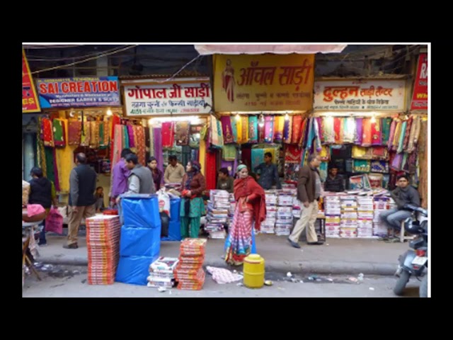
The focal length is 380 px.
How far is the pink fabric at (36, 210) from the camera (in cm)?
555.5
